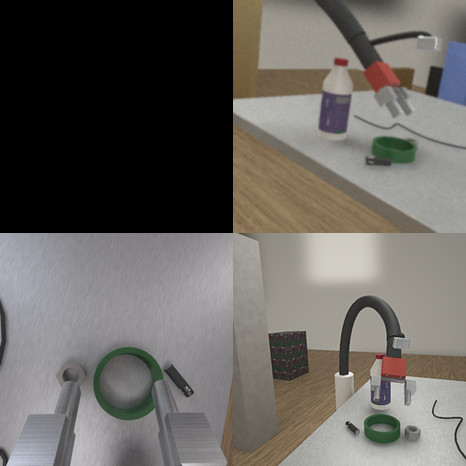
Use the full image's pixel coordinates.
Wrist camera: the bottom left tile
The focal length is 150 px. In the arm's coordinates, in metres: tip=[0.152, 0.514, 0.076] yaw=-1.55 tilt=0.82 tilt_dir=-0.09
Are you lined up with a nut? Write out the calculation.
Nut: pixel (63, 372)
Going straight down, the gripper lands at: (108, 379)
Offset right in the image ≈ -0.059 m
Offset up in the image ≈ 0.011 m
Image right, in the arm's axes = (cos(yaw), sin(yaw)) = (cos(-1.55), sin(-1.55)) = (0.021, -1.000)
Image up, in the arm's axes = (-sin(yaw), cos(yaw)) = (1.000, 0.021)
Move = offset right * image right + offset up * image up = -0.059 * (0.021, -1.000) + 0.011 * (1.000, 0.021) = (0.010, 0.059) m
New position = tip + move = (0.152, 0.514) + (0.010, 0.059) = (0.162, 0.573) m
Distance to move = sqrt(0.010^2 + 0.059^2) = 0.060 m
Lined up (within 0.02 m)? 0.060 >= 0.02, so no
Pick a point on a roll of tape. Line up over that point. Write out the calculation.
Roll of tape: pixel (146, 403)
Going straight down, the gripper lands at: (108, 379)
Offset right in the image ≈ 0.048 m
Offset up in the image ≈ -0.031 m
Image right, in the arm's axes = (cos(yaw), sin(yaw)) = (cos(-1.55), sin(-1.55)) = (0.021, -1.000)
Image up, in the arm's axes = (-sin(yaw), cos(yaw)) = (1.000, 0.021)
Move = offset right * image right + offset up * image up = 0.048 * (0.021, -1.000) + (-0.031) * (1.000, 0.021) = (-0.030, -0.049) m
New position = tip + move = (0.152, 0.514) + (-0.030, -0.049) = (0.122, 0.465) m
Distance to move = sqrt((-0.030)^2 + (-0.049)^2) = 0.057 m
Lined up already (within 0.02 m)? 0.057 >= 0.02, so no
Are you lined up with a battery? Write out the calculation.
Battery: pixel (179, 380)
Going straight down, the gripper lands at: (108, 379)
Offset right in the image ≈ 0.097 m
Offset up in the image ≈ -0.002 m
Image right, in the arm's axes = (cos(yaw), sin(yaw)) = (cos(-1.55), sin(-1.55)) = (0.021, -1.000)
Image up, in the arm's axes = (-sin(yaw), cos(yaw)) = (1.000, 0.021)
Move = offset right * image right + offset up * image up = 0.097 * (0.021, -1.000) + (-0.002) * (1.000, 0.021) = (0.000, -0.097) m
New position = tip + move = (0.152, 0.514) + (0.000, -0.097) = (0.152, 0.417) m
Distance to move = sqrt(0.000^2 + (-0.097)^2) = 0.097 m
Lined up (within 0.02 m)? 0.097 >= 0.02, so no
